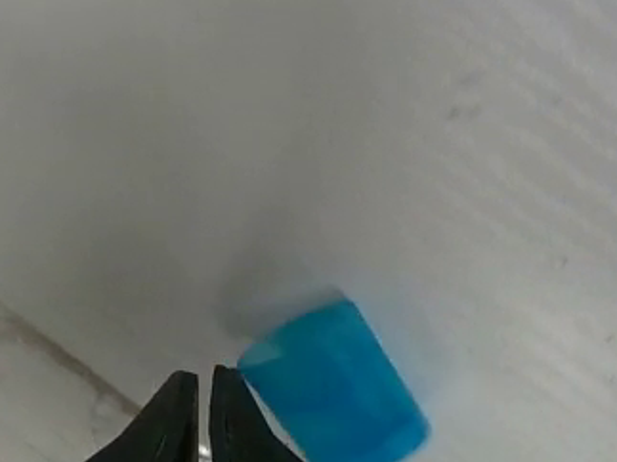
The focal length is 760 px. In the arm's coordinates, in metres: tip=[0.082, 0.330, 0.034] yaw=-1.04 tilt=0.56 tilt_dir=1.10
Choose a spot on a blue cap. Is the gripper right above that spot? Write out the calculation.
Blue cap: at (319, 369)
Spot straight below the gripper: (224, 359)
Offset right in the picture ~ 0.022 m
Offset up in the picture ~ 0.007 m
Picture right, in the arm's axes = (cos(yaw), sin(yaw)) = (cos(-1.04), sin(-1.04)) = (0.506, -0.862)
Picture up, in the arm's axes = (-sin(yaw), cos(yaw)) = (0.862, 0.506)
Move = offset right * picture right + offset up * picture up = 0.022 * (0.506, -0.862) + 0.007 * (0.862, 0.506) = (0.017, -0.015) m
New position = tip + move = (0.082, 0.330) + (0.017, -0.015) = (0.099, 0.315) m
Length of the move = sqrt(0.017**2 + (-0.015)**2) = 0.023 m
Lined up (within 0.02 m)? 0.023 >= 0.02, so no
